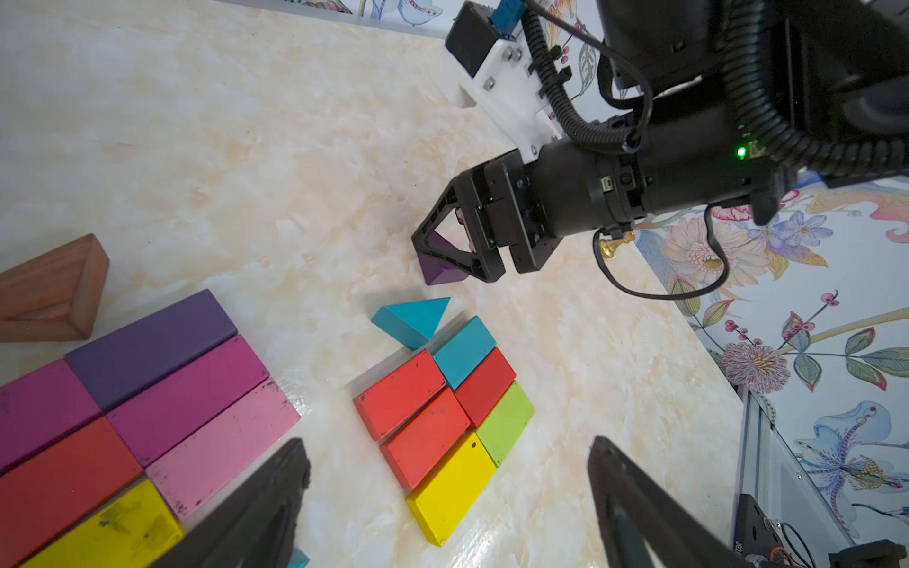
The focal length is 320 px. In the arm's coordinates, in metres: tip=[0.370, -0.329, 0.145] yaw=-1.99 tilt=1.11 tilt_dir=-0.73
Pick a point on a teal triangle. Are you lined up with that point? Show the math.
Teal triangle: at (421, 314)
Spot straight below the gripper: (338, 472)
Offset right in the picture ≈ 0.035 m
Offset up in the picture ≈ 0.092 m
Picture right, in the arm's axes = (cos(yaw), sin(yaw)) = (cos(-1.99), sin(-1.99)) = (-0.407, -0.913)
Picture up, in the arm's axes = (-sin(yaw), cos(yaw)) = (0.913, -0.407)
Move = offset right · picture right + offset up · picture up = 0.035 · (-0.407, -0.913) + 0.092 · (0.913, -0.407) = (0.070, -0.069) m
Target = tip + move = (0.370, -0.329) + (0.070, -0.069) = (0.440, -0.398) m
Distance to move = √(0.070² + (-0.069)²) = 0.098 m
Lined up (within 0.02 m)? 0.098 ≥ 0.02, so no
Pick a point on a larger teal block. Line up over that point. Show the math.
Larger teal block: at (462, 353)
Spot straight below the gripper: (338, 472)
Offset right in the picture ≈ 0.080 m
Offset up in the picture ≈ 0.077 m
Picture right, in the arm's axes = (cos(yaw), sin(yaw)) = (cos(-1.99), sin(-1.99)) = (-0.407, -0.913)
Picture up, in the arm's axes = (-sin(yaw), cos(yaw)) = (0.913, -0.407)
Move = offset right · picture right + offset up · picture up = 0.080 · (-0.407, -0.913) + 0.077 · (0.913, -0.407) = (0.038, -0.104) m
Target = tip + move = (0.370, -0.329) + (0.038, -0.104) = (0.408, -0.433) m
Distance to move = √(0.038² + (-0.104)²) = 0.111 m
Lined up already (within 0.02 m)? 0.111 ≥ 0.02, so no
